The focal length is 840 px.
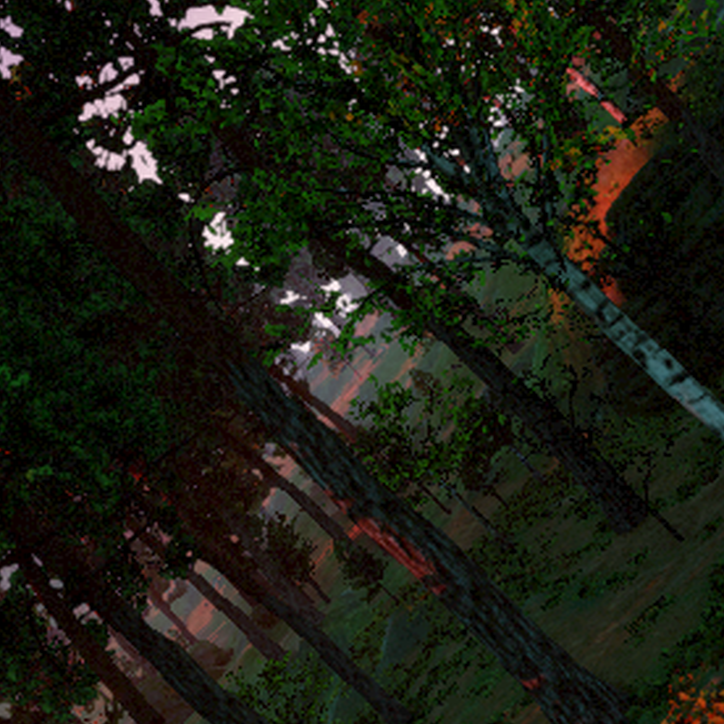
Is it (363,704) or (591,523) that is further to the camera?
(363,704)

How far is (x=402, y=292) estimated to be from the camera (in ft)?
83.4

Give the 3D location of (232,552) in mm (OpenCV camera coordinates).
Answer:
(-7822, 11435, 48852)

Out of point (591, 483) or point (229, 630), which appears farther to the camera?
point (229, 630)

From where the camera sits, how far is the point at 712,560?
19.5 m

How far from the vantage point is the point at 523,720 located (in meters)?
19.8

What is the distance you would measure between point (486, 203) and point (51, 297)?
414 inches

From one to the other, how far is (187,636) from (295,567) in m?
30.3

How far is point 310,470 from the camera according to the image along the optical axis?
17.1m

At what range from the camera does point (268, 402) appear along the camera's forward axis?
56.8 ft

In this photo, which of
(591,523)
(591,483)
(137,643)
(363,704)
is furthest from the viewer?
(363,704)

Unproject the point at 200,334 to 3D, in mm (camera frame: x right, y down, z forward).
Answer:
(-3441, -520, 17534)

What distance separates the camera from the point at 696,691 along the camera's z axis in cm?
1596

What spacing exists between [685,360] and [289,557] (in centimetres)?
2542

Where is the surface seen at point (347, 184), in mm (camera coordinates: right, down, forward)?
(-1064, -10705, 52444)

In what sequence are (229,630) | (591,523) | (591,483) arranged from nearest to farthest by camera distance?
(591,483), (591,523), (229,630)

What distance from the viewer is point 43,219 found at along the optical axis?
899 inches

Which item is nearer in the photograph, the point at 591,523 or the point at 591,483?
the point at 591,483

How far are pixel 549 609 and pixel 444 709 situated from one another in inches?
162

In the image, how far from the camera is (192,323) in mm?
17567

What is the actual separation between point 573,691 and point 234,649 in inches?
2116

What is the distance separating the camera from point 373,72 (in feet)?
49.9

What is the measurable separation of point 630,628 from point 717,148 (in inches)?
654
